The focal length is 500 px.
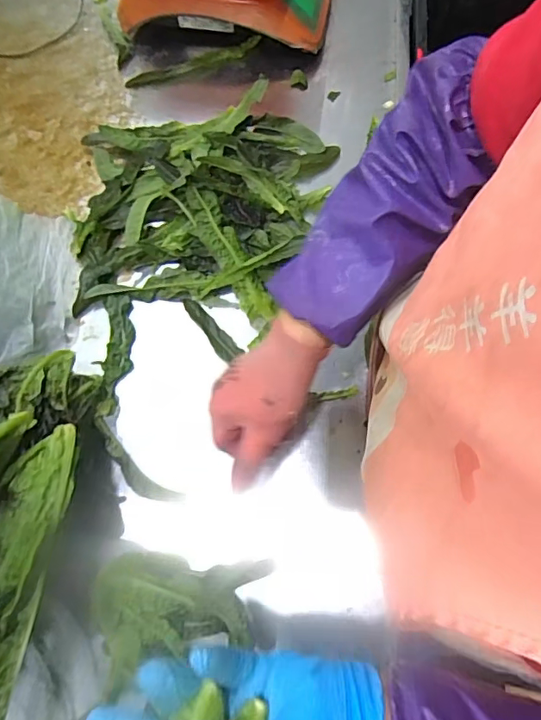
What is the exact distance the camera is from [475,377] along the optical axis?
0.694 ft

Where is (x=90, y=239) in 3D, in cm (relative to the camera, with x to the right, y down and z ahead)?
(-21.3, -15.1, 61.7)

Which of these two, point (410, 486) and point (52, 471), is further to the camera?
point (52, 471)

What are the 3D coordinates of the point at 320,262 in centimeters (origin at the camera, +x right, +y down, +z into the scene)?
(3.9, -7.7, 37.2)

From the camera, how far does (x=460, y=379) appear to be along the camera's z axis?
8.75 inches

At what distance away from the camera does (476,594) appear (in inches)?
8.46

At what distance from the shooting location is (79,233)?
2.011 feet

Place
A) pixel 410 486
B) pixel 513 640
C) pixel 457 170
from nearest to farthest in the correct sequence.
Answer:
pixel 513 640 → pixel 410 486 → pixel 457 170

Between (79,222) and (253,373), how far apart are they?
363mm

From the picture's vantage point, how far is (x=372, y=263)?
0.35m

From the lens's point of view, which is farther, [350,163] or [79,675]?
[350,163]

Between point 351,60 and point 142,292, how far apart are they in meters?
0.46

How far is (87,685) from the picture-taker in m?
0.46

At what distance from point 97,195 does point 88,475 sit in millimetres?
343

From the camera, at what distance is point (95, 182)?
0.64m

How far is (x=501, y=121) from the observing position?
291 mm

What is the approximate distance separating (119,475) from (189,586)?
5.17 inches

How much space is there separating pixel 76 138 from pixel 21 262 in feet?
0.73

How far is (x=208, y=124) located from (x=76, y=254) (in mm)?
237

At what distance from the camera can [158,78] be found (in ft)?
2.27

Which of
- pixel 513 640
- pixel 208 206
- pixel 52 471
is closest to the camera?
pixel 513 640

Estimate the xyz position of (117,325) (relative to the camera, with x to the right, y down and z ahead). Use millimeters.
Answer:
(-168, -43, 579)

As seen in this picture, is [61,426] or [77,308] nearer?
[61,426]
